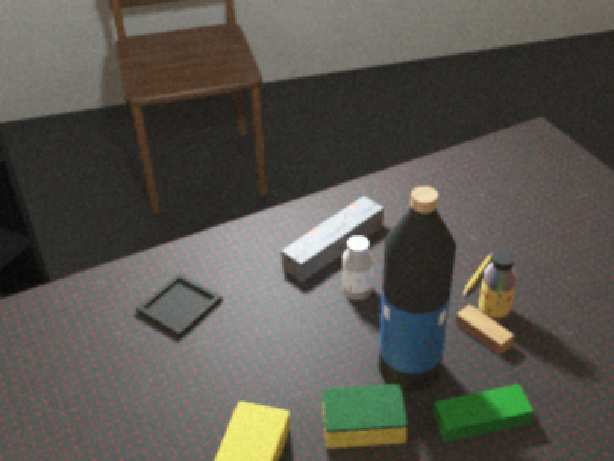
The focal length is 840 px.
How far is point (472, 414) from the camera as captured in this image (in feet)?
3.56

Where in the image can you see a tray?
(179,305)

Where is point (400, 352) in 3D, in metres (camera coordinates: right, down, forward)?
(0.124, 0.161, 1.101)

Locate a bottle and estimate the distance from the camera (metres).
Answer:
(357, 269), 1.243 metres

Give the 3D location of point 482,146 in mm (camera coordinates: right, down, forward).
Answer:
(331, -158, 1581)

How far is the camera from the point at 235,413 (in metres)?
1.08

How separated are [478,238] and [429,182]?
166 millimetres

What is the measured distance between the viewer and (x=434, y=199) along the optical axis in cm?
97.0

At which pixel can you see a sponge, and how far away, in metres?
(252, 448), 1.040 metres

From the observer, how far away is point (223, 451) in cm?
103.8

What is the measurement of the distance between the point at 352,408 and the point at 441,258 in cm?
23.6

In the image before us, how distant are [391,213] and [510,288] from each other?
30.7 centimetres

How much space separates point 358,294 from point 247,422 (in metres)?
0.30

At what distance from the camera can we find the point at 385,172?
152.8cm

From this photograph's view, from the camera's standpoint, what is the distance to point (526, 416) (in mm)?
1091

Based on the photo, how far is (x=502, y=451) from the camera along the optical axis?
1.07 meters

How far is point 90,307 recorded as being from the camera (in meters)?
1.29
